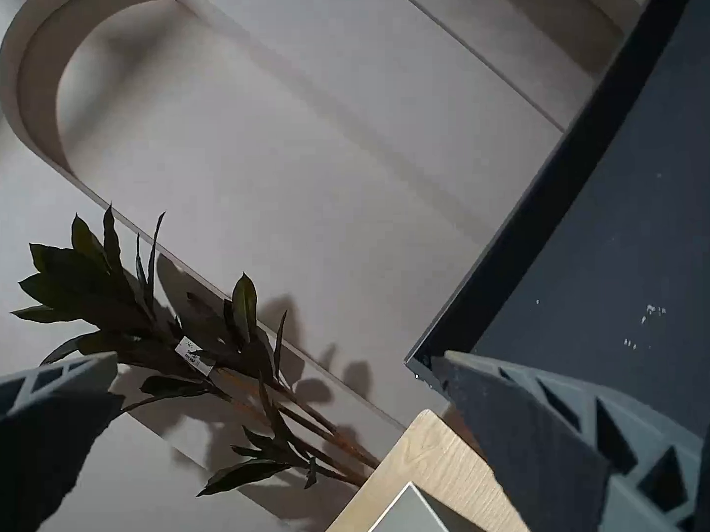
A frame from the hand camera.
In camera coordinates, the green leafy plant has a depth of 152 cm.
